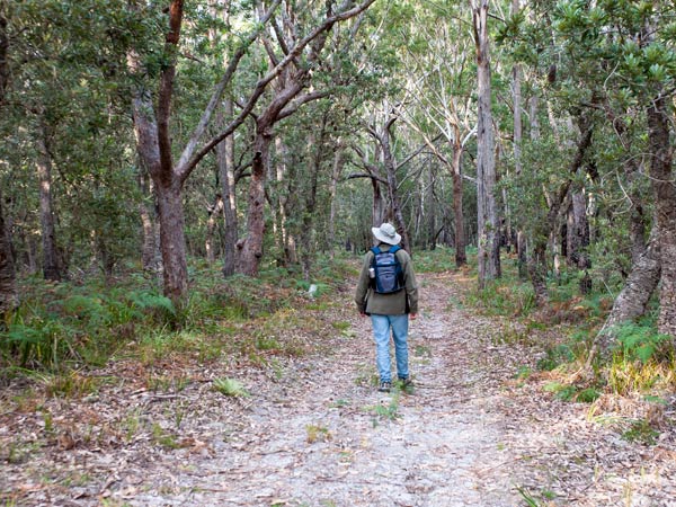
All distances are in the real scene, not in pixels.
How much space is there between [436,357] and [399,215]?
65.3ft

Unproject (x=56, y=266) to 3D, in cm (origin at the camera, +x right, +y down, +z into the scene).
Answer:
(-706, 32, 1300)

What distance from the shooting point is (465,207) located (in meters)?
54.1

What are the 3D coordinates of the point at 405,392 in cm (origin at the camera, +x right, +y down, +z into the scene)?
(82, 172, 657)

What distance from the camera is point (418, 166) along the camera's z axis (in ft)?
140

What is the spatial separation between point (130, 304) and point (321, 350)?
3.22m

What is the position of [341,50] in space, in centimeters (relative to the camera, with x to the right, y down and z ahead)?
(9, -509, 1325)

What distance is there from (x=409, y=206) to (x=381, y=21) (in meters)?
38.1

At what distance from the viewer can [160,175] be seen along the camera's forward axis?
8.74 m

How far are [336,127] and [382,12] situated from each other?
5082 millimetres

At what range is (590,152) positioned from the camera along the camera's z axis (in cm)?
1060

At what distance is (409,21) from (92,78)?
1966 centimetres

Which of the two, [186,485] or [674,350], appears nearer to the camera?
[186,485]

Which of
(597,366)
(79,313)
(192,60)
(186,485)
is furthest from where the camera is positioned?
(192,60)

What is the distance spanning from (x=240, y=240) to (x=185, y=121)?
462 cm

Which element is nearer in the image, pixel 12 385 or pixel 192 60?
pixel 12 385

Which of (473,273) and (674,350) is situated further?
(473,273)

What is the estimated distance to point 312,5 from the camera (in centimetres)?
1417

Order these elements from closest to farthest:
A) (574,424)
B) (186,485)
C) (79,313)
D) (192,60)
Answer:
(186,485) < (574,424) < (79,313) < (192,60)

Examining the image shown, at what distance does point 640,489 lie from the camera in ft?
12.4

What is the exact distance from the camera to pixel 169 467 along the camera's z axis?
4090mm

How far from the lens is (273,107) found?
12257 millimetres

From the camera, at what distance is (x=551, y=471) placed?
13.5 feet
